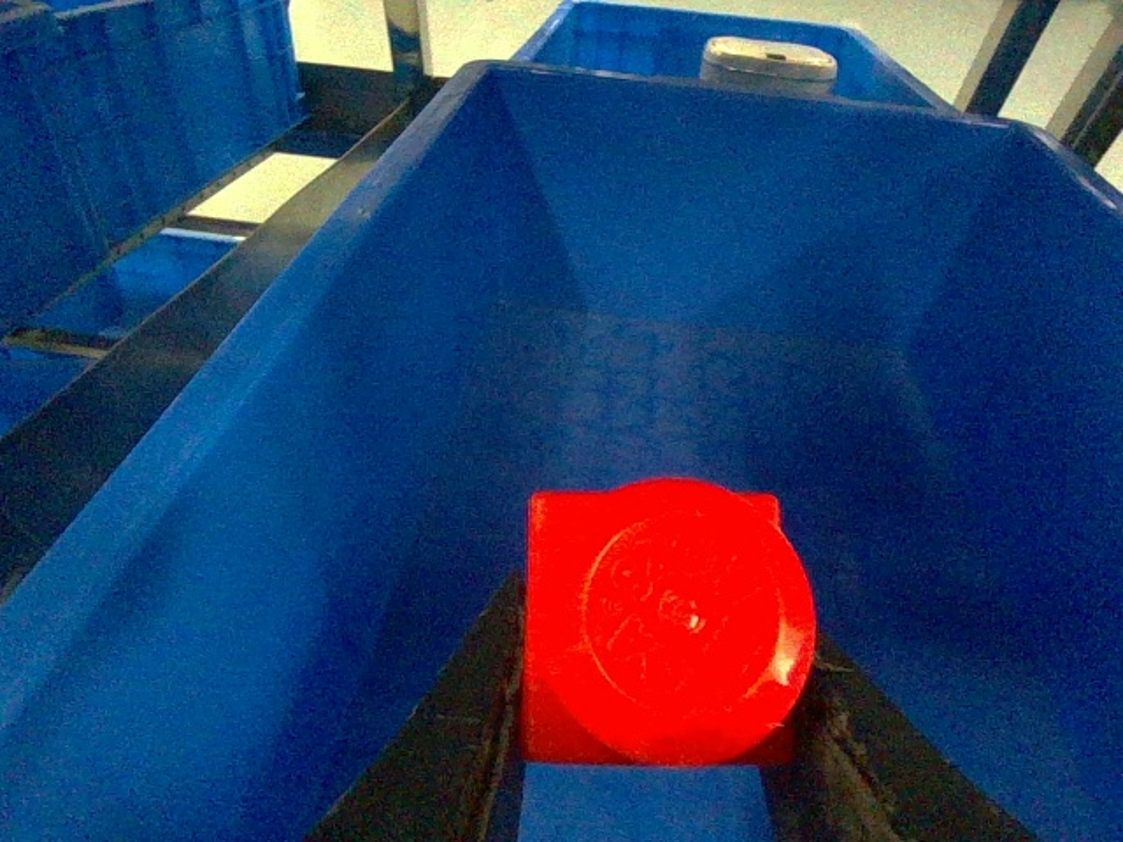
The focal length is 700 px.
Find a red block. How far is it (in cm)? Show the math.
Position in the image: (667, 621)
Opposite edges: (525, 621), (816, 621)
Span in pixels = 816 - 525 = 291 px
Physical span ≈ 3.1 cm
Distance from the camera = focal length · physical span / span in pixels = 700 · 3.1 / 291 = 7.5 cm
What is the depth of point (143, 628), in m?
0.152
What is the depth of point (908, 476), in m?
0.433
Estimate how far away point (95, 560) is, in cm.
14.1
